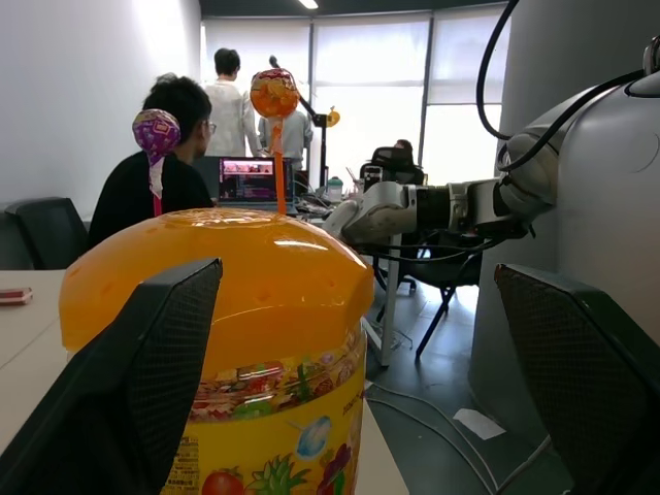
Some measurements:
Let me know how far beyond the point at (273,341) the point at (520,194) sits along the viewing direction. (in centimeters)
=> 21.4 cm
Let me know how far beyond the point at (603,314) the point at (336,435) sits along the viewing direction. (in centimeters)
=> 9.7 cm
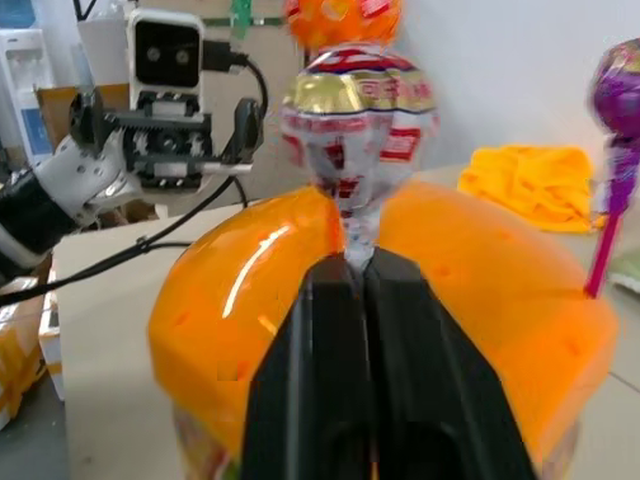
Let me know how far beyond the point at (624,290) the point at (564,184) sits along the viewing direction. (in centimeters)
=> 16.4 cm
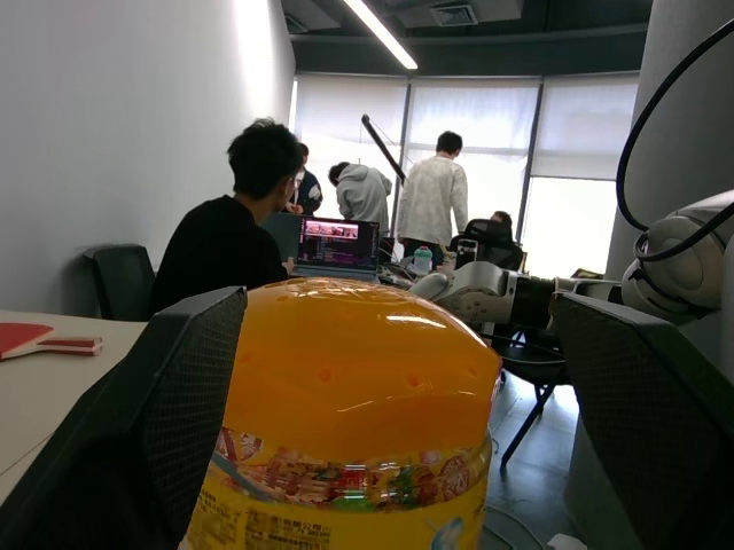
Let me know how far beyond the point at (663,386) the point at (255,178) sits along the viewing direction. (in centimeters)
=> 100.3 cm
